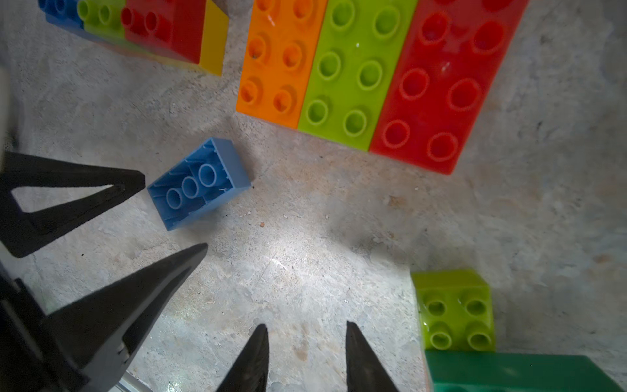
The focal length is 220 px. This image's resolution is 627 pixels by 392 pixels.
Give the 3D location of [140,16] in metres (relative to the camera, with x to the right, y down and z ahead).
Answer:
(-0.081, -0.089, 0.110)

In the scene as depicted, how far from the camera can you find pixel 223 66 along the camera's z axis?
148 mm

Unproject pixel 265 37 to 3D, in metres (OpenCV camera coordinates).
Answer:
(-0.016, -0.067, 0.093)

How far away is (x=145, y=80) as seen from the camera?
0.554ft

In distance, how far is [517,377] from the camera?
0.094 meters

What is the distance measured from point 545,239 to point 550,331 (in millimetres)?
46

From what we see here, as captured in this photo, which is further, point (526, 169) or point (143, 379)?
point (143, 379)

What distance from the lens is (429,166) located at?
0.273 feet

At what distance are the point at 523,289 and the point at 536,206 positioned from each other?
4.2cm

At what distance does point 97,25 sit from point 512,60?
21.0 centimetres

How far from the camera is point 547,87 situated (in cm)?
10.1

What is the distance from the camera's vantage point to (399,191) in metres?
0.127

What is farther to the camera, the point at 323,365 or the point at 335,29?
the point at 323,365

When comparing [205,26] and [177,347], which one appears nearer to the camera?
[205,26]

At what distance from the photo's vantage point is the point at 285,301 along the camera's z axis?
16.2 centimetres

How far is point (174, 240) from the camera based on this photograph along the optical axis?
0.610 ft

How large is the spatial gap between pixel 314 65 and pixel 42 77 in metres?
0.279
